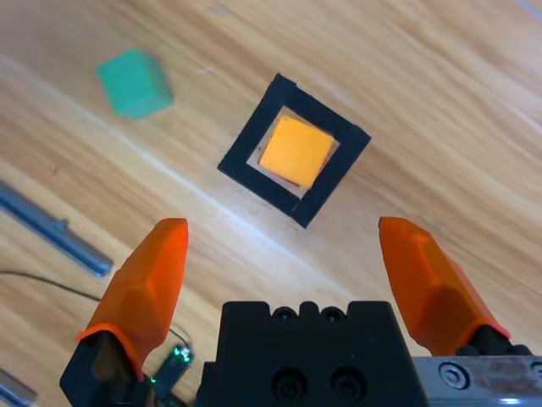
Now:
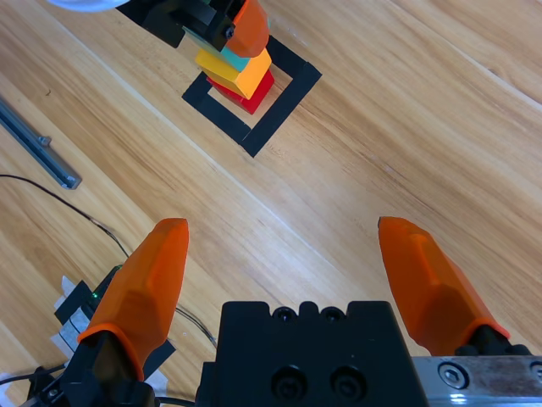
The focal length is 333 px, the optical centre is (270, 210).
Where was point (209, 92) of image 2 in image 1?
[248, 162]
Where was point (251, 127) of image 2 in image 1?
[300, 197]
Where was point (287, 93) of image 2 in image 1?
[335, 159]
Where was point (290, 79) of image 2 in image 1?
[338, 144]
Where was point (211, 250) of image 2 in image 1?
hidden
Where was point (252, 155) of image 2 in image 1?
[304, 226]
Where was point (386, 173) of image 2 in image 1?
[443, 235]
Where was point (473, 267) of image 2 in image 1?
[528, 315]
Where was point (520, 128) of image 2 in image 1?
out of view
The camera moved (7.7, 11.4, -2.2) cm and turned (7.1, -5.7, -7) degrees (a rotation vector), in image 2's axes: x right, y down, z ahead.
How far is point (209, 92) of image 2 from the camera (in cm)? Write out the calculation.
Same point in image 1: (248, 162)
Lens distortion: small
With the camera's turn undone = (248, 162) rotated by (-7.1, 5.7, 7) degrees = (285, 203)
Parallax in y = 203 − 92 = 111 px
Pixels from centre = 203 − 210 = -7 px
Depth = (focal length × move down − pixels from centre × move ahead) / parallax = (333 × 11.4 − (-7) × (-2.2)) / 111 = (3796.2 − 15.4) / 111 = 3780.8 / 111 = 34.1 cm
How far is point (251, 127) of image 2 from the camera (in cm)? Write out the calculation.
Same point in image 1: (300, 197)
Lens distortion: small
With the camera's turn undone = (300, 197) rotated by (-7.1, 5.7, 7) degrees = (333, 244)
Parallax in y = 244 − 127 = 117 px
Pixels from centre = 244 − 210 = 34 px
Depth = (focal length × move down − pixels from centre × move ahead) / parallax = (333 × 11.4 − 34 × (-2.2)) / 117 = (3796.2 − (-74.8)) / 117 = 3871 / 117 = 33.1 cm
